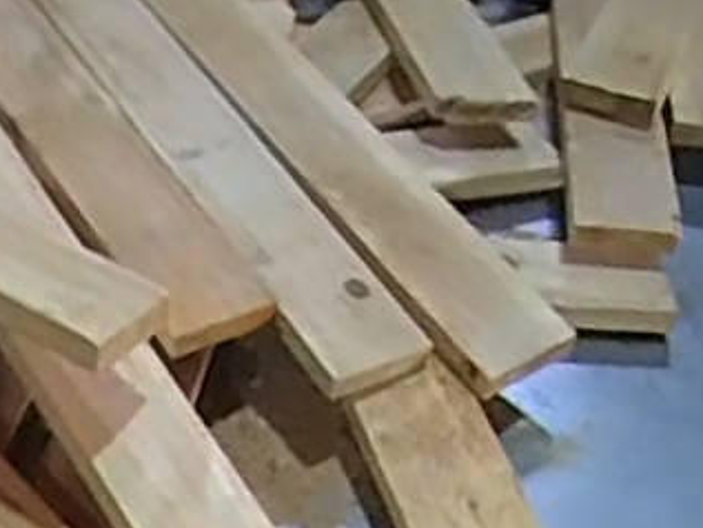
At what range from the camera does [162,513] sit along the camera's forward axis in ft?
2.131

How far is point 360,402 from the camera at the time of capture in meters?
0.736

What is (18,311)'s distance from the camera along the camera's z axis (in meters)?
0.616

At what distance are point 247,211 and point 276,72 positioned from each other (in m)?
0.142

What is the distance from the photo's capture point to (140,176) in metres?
0.799

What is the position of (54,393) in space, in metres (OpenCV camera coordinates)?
(-0.157, 0.069, 0.672)

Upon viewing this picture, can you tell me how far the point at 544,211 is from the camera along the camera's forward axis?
0.980 meters

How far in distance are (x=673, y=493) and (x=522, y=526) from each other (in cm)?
11.9

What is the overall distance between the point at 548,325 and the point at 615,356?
0.088 meters

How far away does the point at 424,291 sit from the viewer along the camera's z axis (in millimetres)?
788

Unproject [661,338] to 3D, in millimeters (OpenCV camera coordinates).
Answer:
(207, 50, 873)

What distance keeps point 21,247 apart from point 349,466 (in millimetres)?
236

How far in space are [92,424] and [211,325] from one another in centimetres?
8.9

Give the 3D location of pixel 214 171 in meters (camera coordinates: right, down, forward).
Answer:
(-0.088, -0.059, 0.824)

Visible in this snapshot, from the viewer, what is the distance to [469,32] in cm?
101.7

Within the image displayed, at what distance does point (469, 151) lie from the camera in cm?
97.3

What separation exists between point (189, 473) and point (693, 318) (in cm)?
38.9

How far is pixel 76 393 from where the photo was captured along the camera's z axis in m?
0.670
